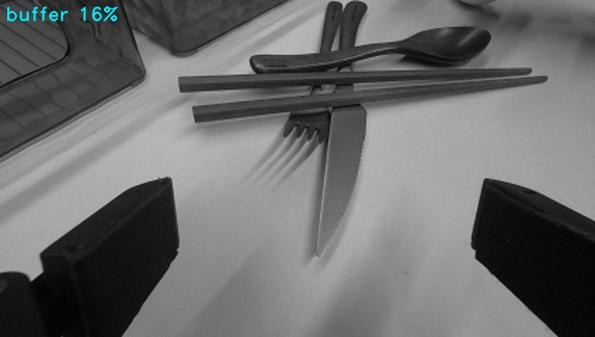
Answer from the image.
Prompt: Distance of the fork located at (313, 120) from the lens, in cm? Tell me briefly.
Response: The fork located at (313, 120) is at a depth of 17.5 cm.

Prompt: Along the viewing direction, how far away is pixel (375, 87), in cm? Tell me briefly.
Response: The z-distance from the camera to pixel (375, 87) is 20.1 cm.

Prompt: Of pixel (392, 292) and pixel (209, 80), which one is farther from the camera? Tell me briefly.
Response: Ranking pixel (209, 80) and pixel (392, 292) by depth, the farther comes out as pixel (209, 80).

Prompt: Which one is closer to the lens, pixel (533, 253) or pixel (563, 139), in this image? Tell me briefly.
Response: In the comparison between pixel (533, 253) and pixel (563, 139), the closer to the camera is pixel (533, 253).

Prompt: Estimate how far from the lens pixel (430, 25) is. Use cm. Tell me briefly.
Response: The camera sees pixel (430, 25) at a depth of 26.2 cm.

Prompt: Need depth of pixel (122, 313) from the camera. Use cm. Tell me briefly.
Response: The distance between the lens and pixel (122, 313) is 6.1 cm.

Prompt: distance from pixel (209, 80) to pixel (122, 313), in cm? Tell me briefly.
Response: In the real scene, pixel (209, 80) and pixel (122, 313) are separated by 13.2 cm, point to point.

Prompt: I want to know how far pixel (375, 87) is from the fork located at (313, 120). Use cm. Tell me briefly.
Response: The Euclidean distance from pixel (375, 87) to the fork located at (313, 120) measures 5.6 cm.

